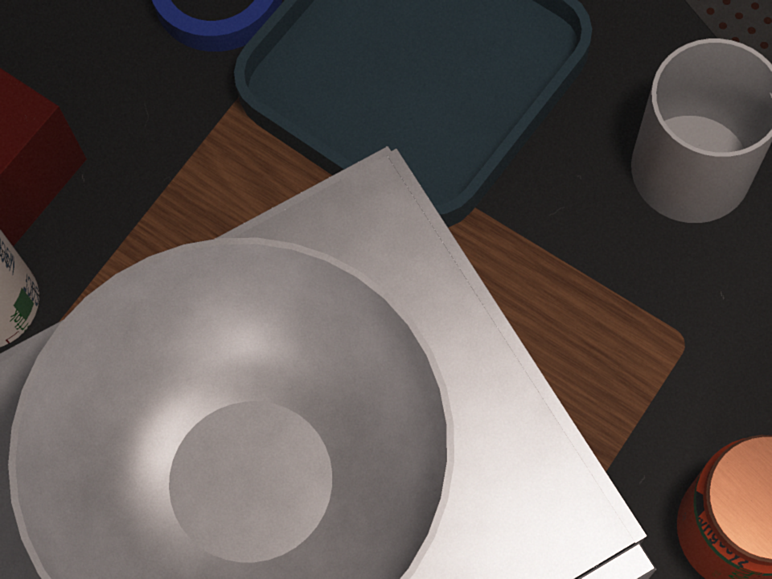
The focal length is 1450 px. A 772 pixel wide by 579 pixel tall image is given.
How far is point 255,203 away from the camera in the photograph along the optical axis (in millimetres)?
1087

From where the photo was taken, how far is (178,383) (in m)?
0.67

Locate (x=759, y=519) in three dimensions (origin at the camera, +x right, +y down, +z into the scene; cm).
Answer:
(22.8, 14.0, 88.9)

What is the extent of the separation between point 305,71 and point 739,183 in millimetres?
339

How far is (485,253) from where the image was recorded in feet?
3.50

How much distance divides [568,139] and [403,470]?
51.3 cm

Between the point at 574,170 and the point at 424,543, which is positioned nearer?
the point at 424,543

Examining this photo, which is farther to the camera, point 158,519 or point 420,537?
point 158,519

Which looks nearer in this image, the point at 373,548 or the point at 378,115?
the point at 373,548

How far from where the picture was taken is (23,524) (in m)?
0.59

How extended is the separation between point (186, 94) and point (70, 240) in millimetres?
145

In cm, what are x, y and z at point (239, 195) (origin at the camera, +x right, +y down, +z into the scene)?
(-11.0, -7.0, 109.0)

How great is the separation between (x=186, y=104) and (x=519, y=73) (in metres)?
0.26

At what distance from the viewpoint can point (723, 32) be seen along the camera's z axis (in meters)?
2.17

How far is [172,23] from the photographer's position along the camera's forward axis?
1.12 meters

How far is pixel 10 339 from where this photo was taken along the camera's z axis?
104.7 cm

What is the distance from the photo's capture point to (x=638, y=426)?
3.341 ft
